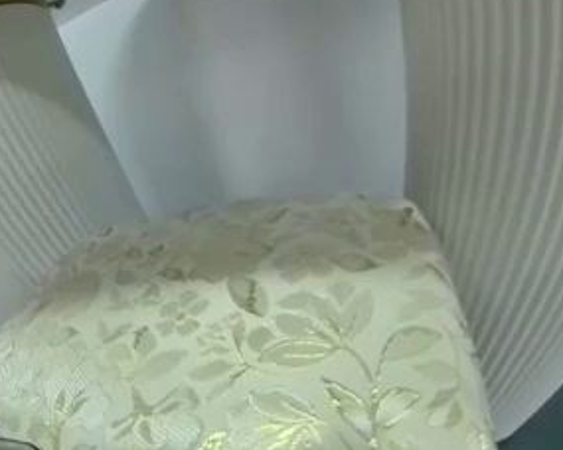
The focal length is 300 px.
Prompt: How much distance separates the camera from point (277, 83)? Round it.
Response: 0.58 m.

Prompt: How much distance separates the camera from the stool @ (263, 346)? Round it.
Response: 0.12 m.

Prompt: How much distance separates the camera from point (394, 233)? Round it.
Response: 0.16 m.

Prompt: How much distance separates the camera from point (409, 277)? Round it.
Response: 0.14 m.

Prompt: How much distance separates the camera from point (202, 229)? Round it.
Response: 0.20 m.

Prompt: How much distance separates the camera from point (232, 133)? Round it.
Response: 0.65 m.

